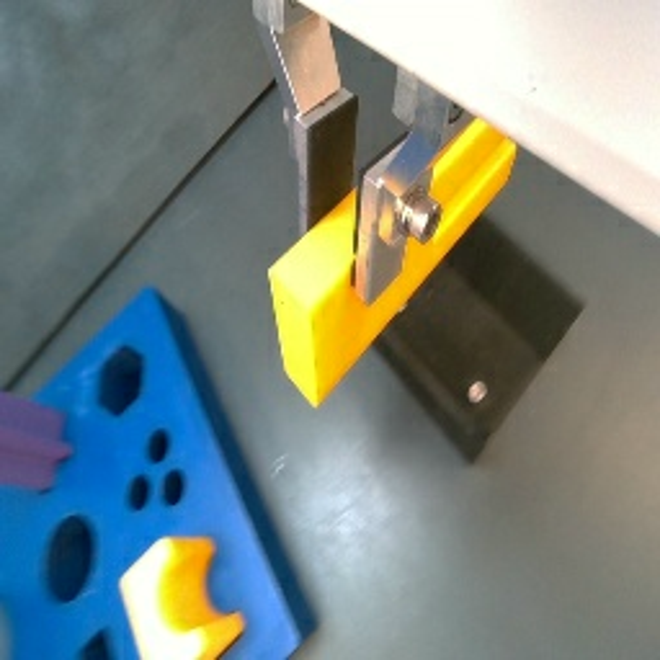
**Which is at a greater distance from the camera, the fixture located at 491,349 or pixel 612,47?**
fixture located at 491,349

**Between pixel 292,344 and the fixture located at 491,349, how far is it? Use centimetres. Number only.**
19.2

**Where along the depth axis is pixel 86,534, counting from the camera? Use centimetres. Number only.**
31.5

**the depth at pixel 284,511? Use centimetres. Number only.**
30.3

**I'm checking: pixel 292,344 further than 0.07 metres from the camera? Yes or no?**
yes

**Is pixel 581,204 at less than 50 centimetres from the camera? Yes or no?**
yes

